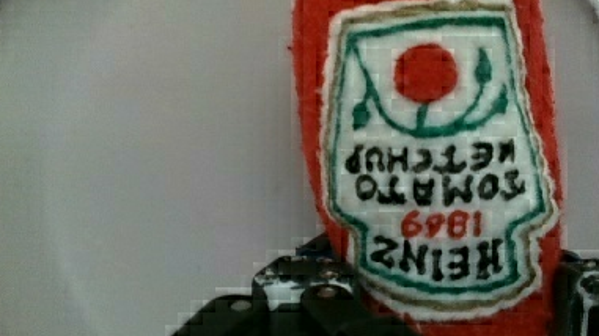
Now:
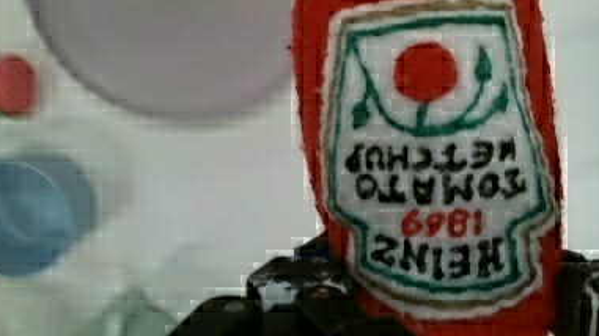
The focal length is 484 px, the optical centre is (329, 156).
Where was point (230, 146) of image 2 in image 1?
out of view
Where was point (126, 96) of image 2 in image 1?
out of view
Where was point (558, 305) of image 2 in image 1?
on the gripper
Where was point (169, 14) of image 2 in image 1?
out of view
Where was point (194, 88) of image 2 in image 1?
out of view
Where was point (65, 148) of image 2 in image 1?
out of view
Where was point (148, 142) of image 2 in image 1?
out of view
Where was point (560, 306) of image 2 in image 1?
on the gripper
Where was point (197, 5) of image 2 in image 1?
out of view
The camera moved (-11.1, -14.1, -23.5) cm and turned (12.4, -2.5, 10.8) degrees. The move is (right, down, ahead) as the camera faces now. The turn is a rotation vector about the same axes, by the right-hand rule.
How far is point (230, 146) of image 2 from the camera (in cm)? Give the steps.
In image 1: out of view, so can't triangulate
Depth by eye ≈ 43.4 cm
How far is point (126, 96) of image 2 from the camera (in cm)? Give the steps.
In image 1: out of view, so can't triangulate
Depth by eye ≈ 43.9 cm
